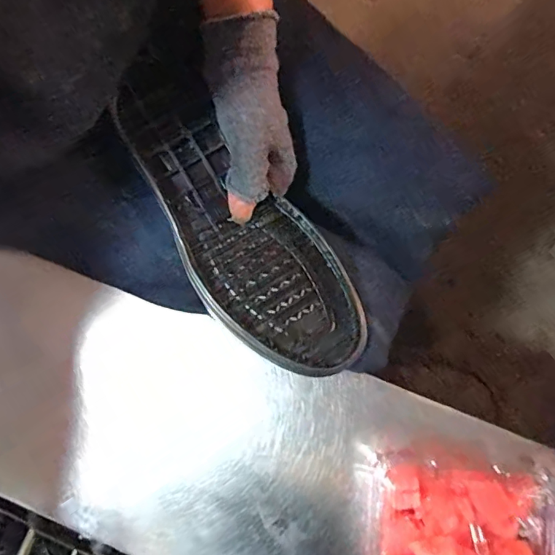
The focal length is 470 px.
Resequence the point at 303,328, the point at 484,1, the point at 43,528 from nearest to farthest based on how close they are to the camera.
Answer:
the point at 303,328 < the point at 43,528 < the point at 484,1

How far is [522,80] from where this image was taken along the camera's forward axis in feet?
4.622

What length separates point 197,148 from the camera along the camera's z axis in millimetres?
406

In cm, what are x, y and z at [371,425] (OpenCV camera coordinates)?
(8.3, 13.1, 41.6)

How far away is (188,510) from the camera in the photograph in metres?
0.408

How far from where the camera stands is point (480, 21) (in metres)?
1.438

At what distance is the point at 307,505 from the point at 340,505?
0.092 feet

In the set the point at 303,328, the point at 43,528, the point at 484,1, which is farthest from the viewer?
the point at 484,1

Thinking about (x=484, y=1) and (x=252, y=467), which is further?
(x=484, y=1)

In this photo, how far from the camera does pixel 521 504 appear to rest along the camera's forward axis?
13.56 inches

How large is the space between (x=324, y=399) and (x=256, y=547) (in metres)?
0.137

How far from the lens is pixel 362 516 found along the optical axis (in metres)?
0.403

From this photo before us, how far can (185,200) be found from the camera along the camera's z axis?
401 millimetres

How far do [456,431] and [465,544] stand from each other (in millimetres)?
89

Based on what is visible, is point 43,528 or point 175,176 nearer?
point 175,176

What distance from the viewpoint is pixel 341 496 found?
407 mm

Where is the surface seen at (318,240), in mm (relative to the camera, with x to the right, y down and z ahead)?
(35, -31, 400)

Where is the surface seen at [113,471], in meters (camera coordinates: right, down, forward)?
(-0.193, 0.228, 0.553)

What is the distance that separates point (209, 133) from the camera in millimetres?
407

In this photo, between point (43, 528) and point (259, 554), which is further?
point (43, 528)

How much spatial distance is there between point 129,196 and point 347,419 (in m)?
0.268

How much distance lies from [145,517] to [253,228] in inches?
10.63

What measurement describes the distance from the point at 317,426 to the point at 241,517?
10.1cm
